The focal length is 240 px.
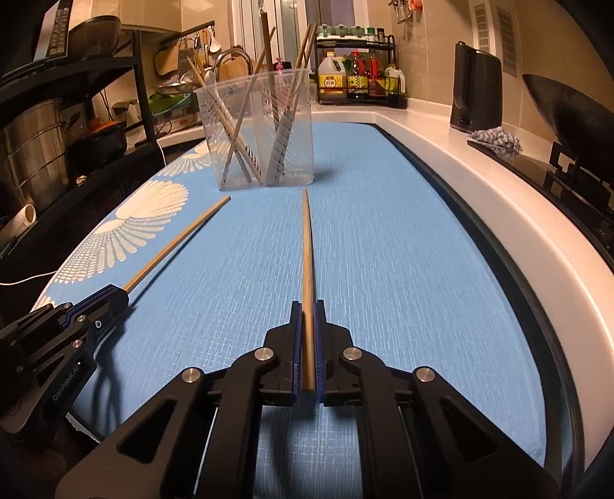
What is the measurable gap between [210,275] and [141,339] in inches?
3.01

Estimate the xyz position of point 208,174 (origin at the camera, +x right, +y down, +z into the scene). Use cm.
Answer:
(-17.6, -13.8, 38.1)

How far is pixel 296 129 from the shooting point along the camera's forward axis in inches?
10.49

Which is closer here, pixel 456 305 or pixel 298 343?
pixel 298 343

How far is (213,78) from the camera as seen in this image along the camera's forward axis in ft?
0.79

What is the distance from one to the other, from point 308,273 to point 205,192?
0.25 metres

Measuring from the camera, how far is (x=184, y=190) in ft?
1.10

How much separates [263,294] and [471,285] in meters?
0.16

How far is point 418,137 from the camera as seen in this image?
0.33 meters

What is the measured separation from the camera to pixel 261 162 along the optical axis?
29.5 cm

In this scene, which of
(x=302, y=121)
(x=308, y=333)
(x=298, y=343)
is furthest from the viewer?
(x=302, y=121)

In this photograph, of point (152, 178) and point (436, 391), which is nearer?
point (436, 391)

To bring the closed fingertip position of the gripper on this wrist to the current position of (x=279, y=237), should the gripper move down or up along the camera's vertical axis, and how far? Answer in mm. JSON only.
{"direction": "up", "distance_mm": 50}

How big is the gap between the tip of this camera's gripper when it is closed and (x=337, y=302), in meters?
0.03

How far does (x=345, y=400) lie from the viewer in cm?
6.0

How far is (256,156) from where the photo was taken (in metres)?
0.29

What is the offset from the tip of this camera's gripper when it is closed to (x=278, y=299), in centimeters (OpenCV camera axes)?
(-2.0, -0.4, 2.6)

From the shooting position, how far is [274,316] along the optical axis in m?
0.14

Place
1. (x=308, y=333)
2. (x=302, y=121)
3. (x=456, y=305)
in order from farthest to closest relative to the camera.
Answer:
(x=302, y=121)
(x=456, y=305)
(x=308, y=333)

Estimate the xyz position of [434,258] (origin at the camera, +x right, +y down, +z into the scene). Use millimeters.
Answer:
(106, 6, 175)

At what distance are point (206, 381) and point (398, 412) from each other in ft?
0.19

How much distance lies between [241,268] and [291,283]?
0.04 m

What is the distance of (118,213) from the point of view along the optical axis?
28.7 cm

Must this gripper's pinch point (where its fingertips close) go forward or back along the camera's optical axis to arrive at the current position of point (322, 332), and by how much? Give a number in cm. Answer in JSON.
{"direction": "back", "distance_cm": 4.0}

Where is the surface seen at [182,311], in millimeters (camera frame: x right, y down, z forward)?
(-89, 43, 149)

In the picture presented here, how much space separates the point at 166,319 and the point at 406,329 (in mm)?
162

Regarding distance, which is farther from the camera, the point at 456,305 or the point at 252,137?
the point at 252,137
